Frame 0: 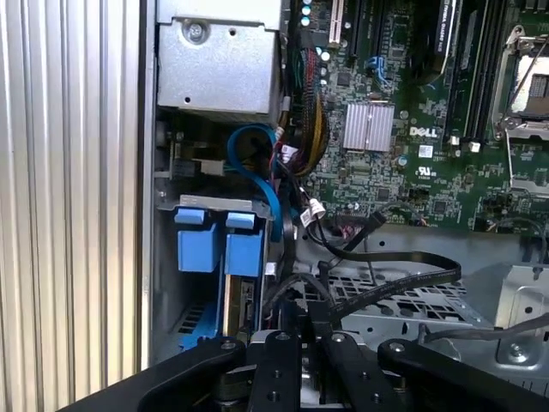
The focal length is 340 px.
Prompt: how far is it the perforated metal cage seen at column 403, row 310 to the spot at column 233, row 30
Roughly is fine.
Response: 0.25 m

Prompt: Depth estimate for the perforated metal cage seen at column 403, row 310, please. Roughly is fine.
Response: 0.29 m

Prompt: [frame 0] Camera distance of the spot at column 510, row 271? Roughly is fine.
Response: 0.26 m

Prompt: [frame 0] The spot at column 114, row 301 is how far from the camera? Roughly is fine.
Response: 0.38 m

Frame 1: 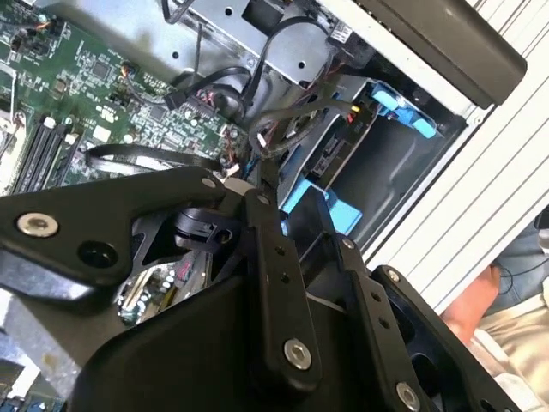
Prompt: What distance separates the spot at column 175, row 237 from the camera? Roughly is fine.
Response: 0.10 m

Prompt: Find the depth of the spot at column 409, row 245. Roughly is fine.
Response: 0.44 m

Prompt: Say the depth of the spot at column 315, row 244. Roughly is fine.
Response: 0.13 m

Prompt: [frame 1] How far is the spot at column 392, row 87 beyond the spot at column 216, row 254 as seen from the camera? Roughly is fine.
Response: 0.10 m

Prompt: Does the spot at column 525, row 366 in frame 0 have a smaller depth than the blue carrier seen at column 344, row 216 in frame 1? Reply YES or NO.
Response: NO

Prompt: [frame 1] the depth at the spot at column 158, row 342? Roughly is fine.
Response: 0.06 m

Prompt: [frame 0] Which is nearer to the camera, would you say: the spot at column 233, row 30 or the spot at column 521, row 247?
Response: the spot at column 233, row 30

